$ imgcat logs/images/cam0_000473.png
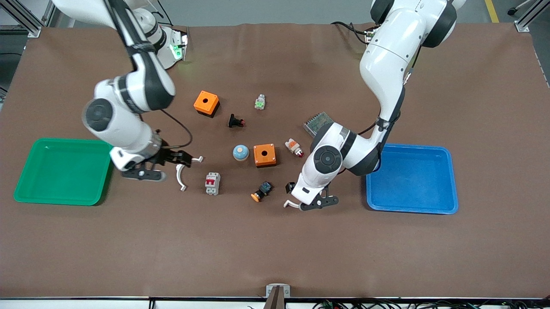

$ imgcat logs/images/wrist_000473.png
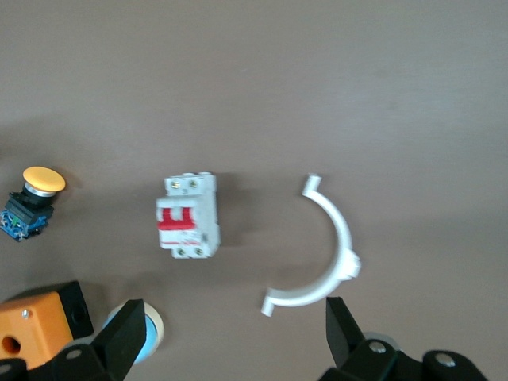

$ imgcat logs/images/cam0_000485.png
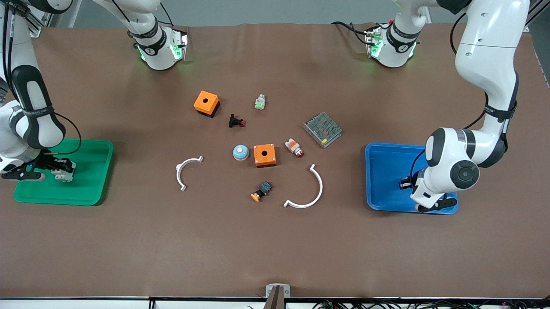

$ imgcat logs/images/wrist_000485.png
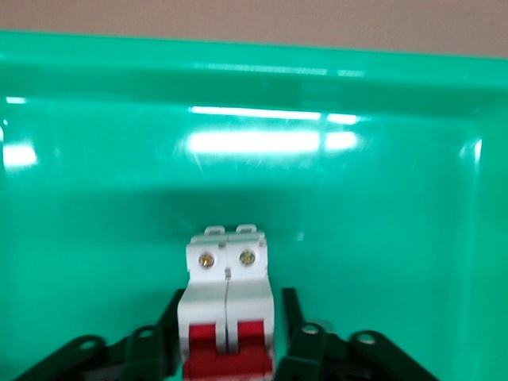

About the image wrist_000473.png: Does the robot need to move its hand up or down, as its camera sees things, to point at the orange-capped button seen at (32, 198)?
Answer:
Shift up, then it points at the orange-capped button seen at (32, 198).
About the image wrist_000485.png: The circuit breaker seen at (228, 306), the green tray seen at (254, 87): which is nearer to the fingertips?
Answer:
Go with the circuit breaker.
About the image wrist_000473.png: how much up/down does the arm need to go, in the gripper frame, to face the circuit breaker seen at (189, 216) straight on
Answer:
Go 2.7 cm up.
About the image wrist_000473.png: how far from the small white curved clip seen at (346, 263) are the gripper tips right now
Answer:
My estimate: 16.8 cm.
